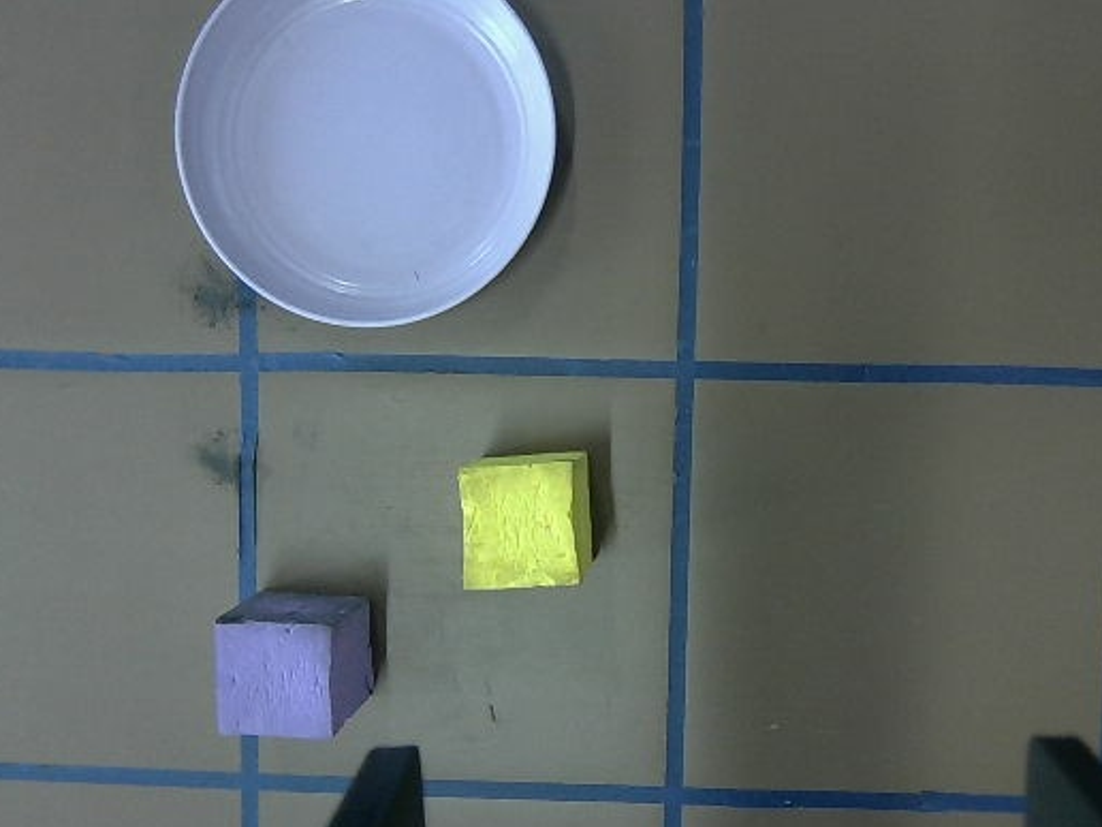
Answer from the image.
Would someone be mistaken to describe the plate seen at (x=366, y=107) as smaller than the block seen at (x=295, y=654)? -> yes
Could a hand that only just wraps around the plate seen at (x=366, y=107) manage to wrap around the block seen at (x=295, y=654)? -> yes
